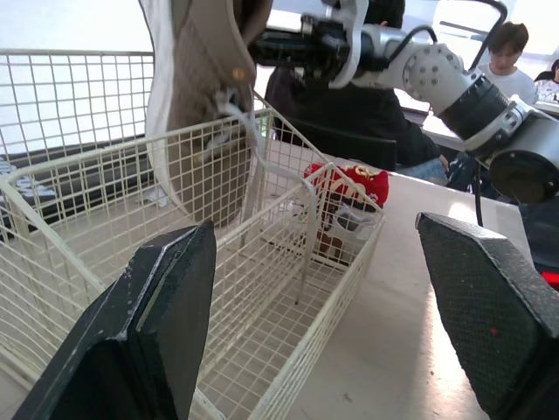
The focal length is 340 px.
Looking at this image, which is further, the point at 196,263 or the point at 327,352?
the point at 327,352

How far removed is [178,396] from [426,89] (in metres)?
0.34

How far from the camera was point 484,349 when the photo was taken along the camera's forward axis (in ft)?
0.23

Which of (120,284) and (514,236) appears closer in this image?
(120,284)

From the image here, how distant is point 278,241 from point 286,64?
0.639ft

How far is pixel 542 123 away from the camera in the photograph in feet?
1.00

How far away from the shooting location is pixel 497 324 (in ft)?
0.21

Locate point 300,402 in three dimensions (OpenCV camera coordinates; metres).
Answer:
(0.014, 0.148, 0.264)

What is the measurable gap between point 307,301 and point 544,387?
1.024 ft

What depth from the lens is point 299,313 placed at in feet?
1.14

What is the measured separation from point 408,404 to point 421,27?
33.3 cm

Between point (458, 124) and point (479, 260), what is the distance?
0.30 m

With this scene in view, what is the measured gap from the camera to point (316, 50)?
30.2 cm

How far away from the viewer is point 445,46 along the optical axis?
1.044 ft

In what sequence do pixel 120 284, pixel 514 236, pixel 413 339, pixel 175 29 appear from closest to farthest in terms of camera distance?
pixel 120 284 < pixel 175 29 < pixel 413 339 < pixel 514 236

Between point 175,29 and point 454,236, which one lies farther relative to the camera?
point 175,29

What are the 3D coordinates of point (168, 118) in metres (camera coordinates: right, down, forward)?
(-0.087, -0.071, 0.265)

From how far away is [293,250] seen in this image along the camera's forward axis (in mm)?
401

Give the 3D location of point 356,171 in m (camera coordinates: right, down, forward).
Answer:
(0.103, -0.053, 0.469)

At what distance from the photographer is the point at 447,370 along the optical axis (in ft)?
1.02

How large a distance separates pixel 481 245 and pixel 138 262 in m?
0.07

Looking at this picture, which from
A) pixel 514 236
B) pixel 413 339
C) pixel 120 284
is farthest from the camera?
pixel 514 236

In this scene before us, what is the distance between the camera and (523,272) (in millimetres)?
65
